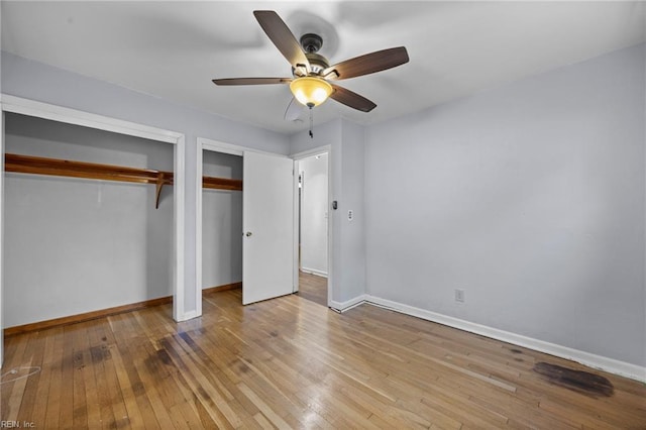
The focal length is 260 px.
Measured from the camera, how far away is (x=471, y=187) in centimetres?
280

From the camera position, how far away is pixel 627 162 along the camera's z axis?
203 centimetres

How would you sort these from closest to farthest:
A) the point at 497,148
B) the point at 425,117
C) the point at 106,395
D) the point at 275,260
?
the point at 106,395 → the point at 497,148 → the point at 425,117 → the point at 275,260

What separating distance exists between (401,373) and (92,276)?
11.5 ft

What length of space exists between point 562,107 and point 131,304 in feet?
16.7

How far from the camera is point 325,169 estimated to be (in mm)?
5406

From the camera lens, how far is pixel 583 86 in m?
2.20

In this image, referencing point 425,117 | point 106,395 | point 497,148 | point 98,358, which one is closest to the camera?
point 106,395

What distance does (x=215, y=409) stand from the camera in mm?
1659

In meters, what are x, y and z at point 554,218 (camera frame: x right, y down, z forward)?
(2.03, 0.03, 2.31)

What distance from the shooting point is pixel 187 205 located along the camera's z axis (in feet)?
10.0

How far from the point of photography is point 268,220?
3.80 metres

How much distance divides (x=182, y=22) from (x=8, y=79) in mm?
1626

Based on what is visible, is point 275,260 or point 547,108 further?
point 275,260

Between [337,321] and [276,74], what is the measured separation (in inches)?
104

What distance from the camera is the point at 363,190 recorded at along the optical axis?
3.78 metres

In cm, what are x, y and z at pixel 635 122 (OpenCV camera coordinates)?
(237, -70, 200)

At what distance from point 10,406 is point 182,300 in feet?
4.66

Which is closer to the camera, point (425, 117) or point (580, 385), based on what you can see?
point (580, 385)

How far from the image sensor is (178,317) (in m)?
2.98

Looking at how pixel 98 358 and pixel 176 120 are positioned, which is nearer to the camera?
pixel 98 358

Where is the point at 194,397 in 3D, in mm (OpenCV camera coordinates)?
(-864, 1223, 1771)

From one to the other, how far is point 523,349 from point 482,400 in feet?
3.27
